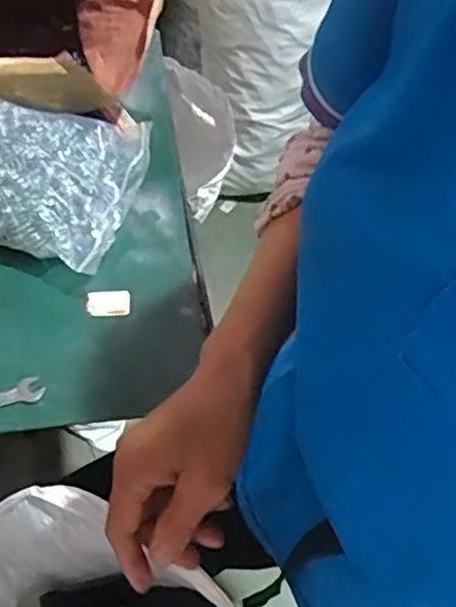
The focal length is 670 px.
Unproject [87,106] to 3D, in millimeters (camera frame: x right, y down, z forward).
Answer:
(-169, -230, 826)

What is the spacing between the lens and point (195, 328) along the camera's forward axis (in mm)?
655

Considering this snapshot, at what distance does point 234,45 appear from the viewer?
63.81 inches

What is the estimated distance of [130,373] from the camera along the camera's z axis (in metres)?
0.623

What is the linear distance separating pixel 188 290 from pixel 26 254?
0.164 meters

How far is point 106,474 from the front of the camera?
2.230 feet

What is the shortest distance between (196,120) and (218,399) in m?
0.747

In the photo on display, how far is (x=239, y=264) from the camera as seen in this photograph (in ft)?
6.101

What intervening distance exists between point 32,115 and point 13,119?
2.5cm

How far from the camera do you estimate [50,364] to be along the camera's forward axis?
618 millimetres

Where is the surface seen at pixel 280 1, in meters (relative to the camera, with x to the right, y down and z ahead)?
(0.102, -0.599, 1.427)

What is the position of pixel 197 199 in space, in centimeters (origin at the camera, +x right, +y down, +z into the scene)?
(-4.2, -13.0, 89.4)

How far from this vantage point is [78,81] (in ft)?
2.648

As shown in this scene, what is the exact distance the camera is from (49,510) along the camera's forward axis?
0.495 meters

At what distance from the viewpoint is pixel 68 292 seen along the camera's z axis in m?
0.668
